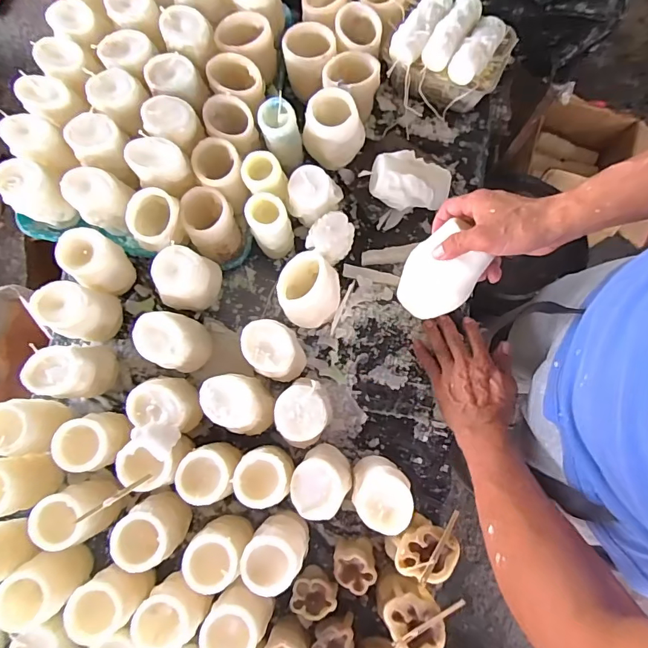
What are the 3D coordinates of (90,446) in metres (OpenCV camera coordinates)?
(-0.266, 0.139, 0.498)

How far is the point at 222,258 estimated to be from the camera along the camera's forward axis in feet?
2.019

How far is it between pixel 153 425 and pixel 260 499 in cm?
14.9

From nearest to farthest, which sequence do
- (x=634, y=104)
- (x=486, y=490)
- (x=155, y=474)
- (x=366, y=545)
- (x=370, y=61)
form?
(x=486, y=490)
(x=155, y=474)
(x=366, y=545)
(x=370, y=61)
(x=634, y=104)

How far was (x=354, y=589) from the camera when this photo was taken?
1.640 ft

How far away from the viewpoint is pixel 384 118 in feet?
2.197

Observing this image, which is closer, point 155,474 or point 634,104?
point 155,474

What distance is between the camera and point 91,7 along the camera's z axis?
60.6 cm

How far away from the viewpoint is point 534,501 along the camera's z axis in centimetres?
39.5

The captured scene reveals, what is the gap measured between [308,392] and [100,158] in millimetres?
412

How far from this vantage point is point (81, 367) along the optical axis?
51.5 centimetres

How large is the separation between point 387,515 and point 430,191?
0.416 m

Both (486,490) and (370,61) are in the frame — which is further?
(370,61)

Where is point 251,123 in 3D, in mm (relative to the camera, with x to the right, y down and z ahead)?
(-98, -268, 587)

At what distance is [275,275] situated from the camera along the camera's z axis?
0.639 m

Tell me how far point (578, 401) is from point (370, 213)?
1.266ft

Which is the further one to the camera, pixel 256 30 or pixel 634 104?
pixel 634 104

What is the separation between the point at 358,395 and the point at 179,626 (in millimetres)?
331

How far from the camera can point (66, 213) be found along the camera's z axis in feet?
1.995

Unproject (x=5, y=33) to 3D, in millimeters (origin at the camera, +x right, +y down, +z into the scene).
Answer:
(-1071, -975, 1470)

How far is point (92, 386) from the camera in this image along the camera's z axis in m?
0.541

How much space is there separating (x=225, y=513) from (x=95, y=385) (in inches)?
9.27

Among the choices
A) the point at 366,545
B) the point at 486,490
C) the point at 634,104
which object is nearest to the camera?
the point at 486,490
